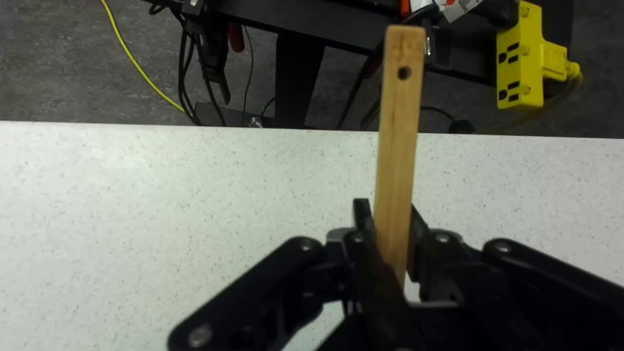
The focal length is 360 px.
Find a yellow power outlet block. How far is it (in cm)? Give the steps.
Location: (532, 60)
Opposite edges: (497, 55), (566, 54)
Span in pixels = sqrt((566 - 497)^2 + (55 - 54)^2) = 69 px
True span ≈ 7.3 cm
Distance = focal length * true span / span in pixels = 360 * 7.3 / 69 = 38.1 cm
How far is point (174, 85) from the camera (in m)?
1.165
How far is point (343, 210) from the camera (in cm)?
32.3
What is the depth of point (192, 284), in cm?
29.8
